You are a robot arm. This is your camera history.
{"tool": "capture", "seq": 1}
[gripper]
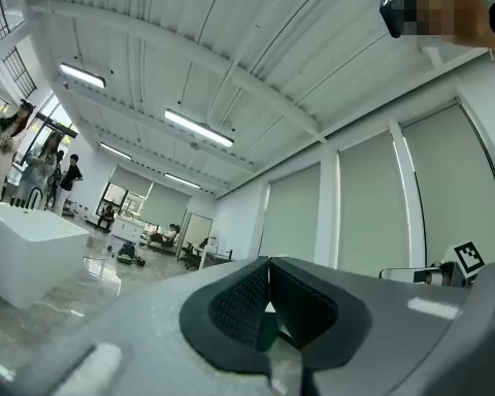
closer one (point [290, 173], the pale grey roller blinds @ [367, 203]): The pale grey roller blinds @ [367, 203]
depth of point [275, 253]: 2.43 m
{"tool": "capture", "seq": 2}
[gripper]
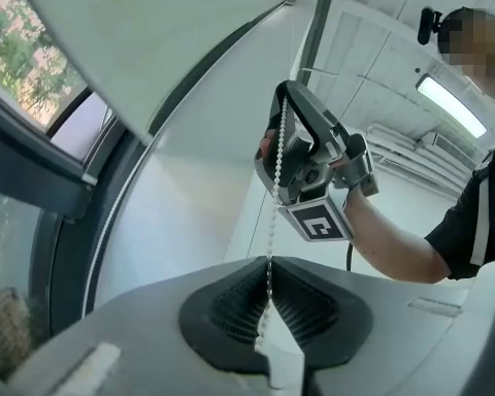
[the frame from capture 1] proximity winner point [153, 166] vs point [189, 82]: Point [189, 82]
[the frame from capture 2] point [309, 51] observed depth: 1.04 m
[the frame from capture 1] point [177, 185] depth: 4.80 m
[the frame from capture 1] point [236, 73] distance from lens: 1.41 m
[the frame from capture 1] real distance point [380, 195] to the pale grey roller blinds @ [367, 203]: 0.15 m
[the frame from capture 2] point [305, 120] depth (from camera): 0.15 m
